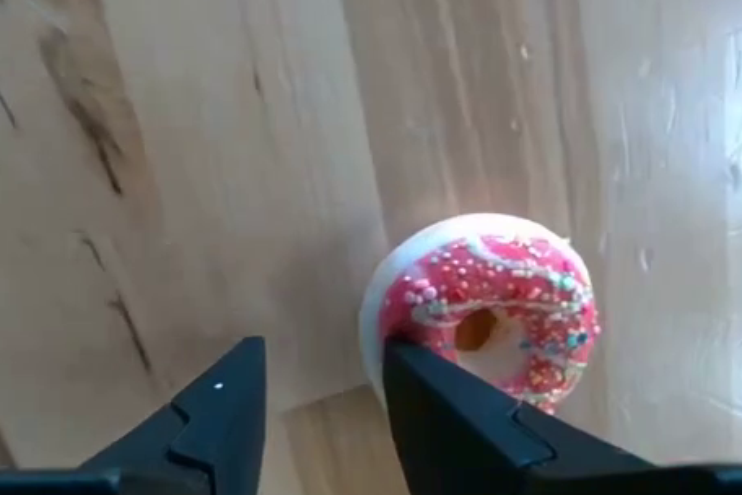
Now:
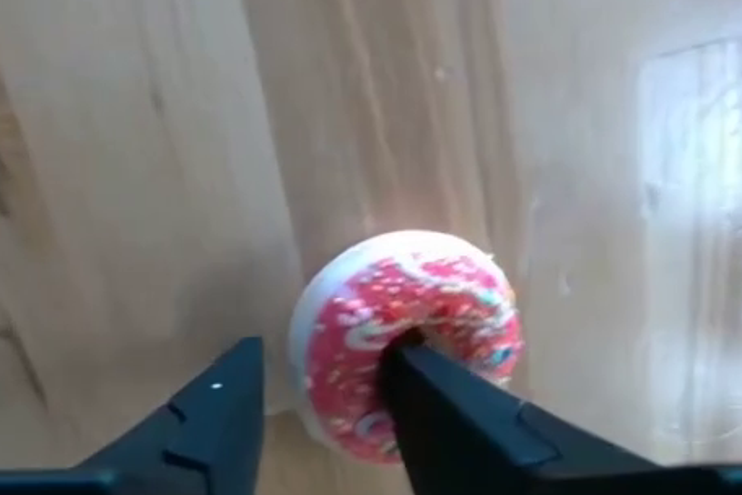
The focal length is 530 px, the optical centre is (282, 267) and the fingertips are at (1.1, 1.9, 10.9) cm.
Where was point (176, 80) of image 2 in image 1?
[276, 68]
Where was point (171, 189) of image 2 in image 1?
[268, 170]
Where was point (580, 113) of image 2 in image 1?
[661, 89]
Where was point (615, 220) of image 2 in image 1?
[696, 199]
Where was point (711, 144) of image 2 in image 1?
out of view
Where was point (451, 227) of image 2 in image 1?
[532, 204]
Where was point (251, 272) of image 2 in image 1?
[337, 249]
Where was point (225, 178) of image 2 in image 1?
[317, 157]
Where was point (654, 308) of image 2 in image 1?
[736, 289]
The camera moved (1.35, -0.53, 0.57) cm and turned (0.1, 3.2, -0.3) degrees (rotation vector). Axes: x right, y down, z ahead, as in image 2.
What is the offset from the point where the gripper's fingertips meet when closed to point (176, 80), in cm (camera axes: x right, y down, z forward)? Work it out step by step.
In image 1: (276, 68)
Lens distortion: small
With the camera's turn undone = (276, 68) rotated by (-0.1, -3.2, 0.3) degrees = (247, 69)
Disparity in x = 247 − 176 = 71 px
Pixels from centre = 247 − 282 = -35 px
Depth = (focal length × move right − pixels from centre × move ahead) / disparity = (530 × 1.35 − (-35) × 0.57) / 71 = (715.5 − (-19.95)) / 71 = 735.45 / 71 = 10.4 cm
Right of the camera = (x − centre x) × depth / focal length = (176 − 282) × 10.4 / 530 = -2.1 cm
Down from the camera = (y − centre y) × depth / focal length = (80 − 267) × 10.4 / 530 = -3.7 cm
Offset = (right, down, depth) − fingertips = (-2.1, -3.7, 10.4) − (1.1, 1.9, 10.9) = (-3.2, -5.6, -0.5) cm
If I closed now, would that point be between the fingertips? no
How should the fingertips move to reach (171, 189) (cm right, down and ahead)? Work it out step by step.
In image 1: (268, 170)
Lens distortion: small
With the camera's turn undone = (268, 170) rotated by (-0.1, -3.2, 0.3) degrees = (239, 171)
Disparity in x = 239 − 171 = 68 px
Pixels from centre = 239 − 282 = -43 px
Depth = (focal length × move right − pixels from centre × move ahead) / disparity = (530 × 1.35 − (-43) × 0.57) / 68 = (715.5 − (-24.51)) / 68 = 740.01 / 68 = 10.9 cm
Right of the camera = (x − centre x) × depth / focal length = (171 − 282) × 10.9 / 530 = -2.3 cm
Down from the camera = (y − centre y) × depth / focal length = (189 − 267) × 10.9 / 530 = -1.6 cm
Offset = (right, down, depth) − fingertips = (-2.3, -1.6, 10.9) − (1.1, 1.9, 10.9) = (-3.4, -3.5, 0.0) cm
If I closed now, would that point be between the fingertips? no
